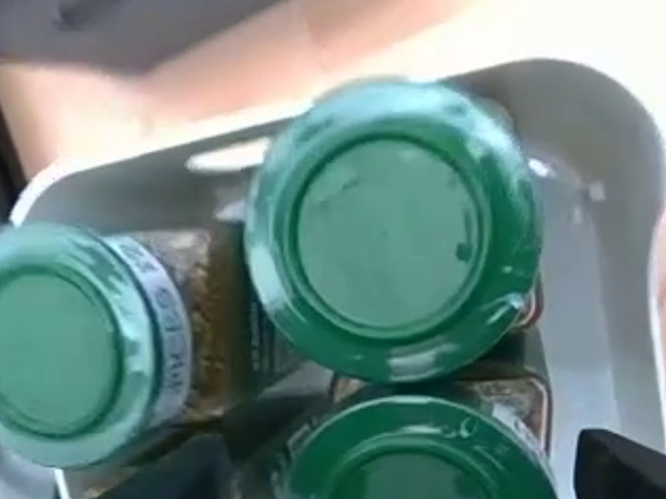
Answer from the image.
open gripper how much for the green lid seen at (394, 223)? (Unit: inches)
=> 1.7 inches
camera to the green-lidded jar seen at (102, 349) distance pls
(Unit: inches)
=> 4.5 inches
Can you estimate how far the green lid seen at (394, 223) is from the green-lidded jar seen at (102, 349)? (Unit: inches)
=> 2.1 inches
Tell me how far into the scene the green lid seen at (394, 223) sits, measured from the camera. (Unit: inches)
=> 3.8 inches
